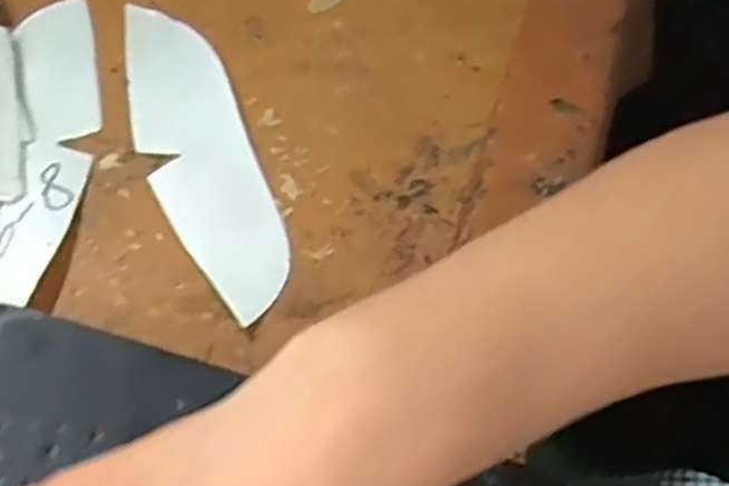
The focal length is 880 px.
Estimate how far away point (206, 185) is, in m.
0.462
